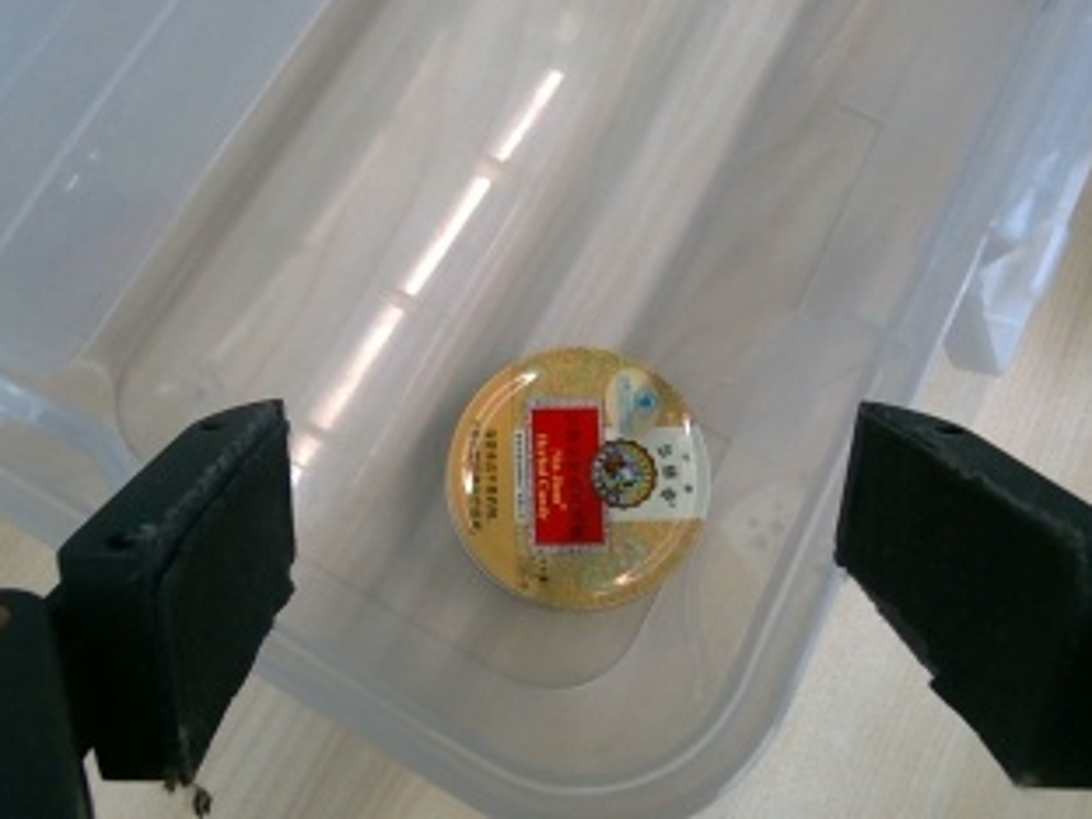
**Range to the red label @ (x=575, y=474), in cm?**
20.1 cm.

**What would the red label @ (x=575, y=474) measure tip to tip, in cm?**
3.6 cm.

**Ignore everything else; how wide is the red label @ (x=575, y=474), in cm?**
1.5 cm.

